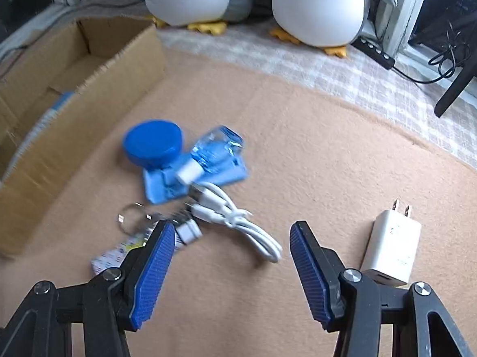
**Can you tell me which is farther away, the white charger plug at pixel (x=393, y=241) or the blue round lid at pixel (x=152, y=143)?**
blue round lid

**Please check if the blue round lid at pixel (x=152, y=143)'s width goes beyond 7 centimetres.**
no

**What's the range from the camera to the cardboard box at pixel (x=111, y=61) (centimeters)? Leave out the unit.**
17.9

